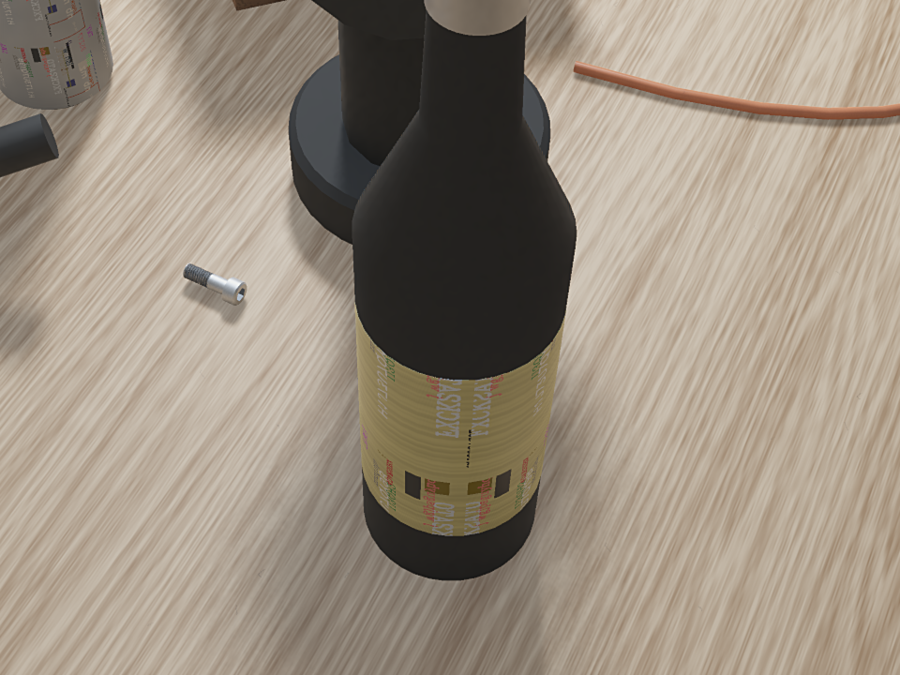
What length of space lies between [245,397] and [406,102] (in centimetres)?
15.6

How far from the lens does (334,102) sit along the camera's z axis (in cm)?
73.1

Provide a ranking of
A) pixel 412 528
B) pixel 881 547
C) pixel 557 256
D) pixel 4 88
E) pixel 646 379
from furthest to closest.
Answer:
1. pixel 4 88
2. pixel 646 379
3. pixel 881 547
4. pixel 412 528
5. pixel 557 256

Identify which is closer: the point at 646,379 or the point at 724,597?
the point at 724,597

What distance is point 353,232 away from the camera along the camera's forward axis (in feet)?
1.57

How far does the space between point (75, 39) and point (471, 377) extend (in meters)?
0.36

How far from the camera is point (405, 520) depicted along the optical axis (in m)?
0.58

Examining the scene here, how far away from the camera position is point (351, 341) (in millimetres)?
685

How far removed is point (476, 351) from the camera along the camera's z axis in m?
0.48

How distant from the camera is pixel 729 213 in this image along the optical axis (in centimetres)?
74.0

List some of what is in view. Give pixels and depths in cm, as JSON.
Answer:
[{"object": "bolt", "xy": [217, 283], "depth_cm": 69.1}]

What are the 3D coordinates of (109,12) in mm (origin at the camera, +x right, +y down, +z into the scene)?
(-194, -185, 818)

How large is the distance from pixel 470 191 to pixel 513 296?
41mm

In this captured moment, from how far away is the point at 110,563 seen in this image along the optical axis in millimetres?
612

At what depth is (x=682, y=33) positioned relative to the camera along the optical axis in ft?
2.69

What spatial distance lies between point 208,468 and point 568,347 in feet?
0.59

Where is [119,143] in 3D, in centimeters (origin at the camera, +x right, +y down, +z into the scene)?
(-17.4, -10.2, 75.7)

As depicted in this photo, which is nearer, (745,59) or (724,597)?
(724,597)
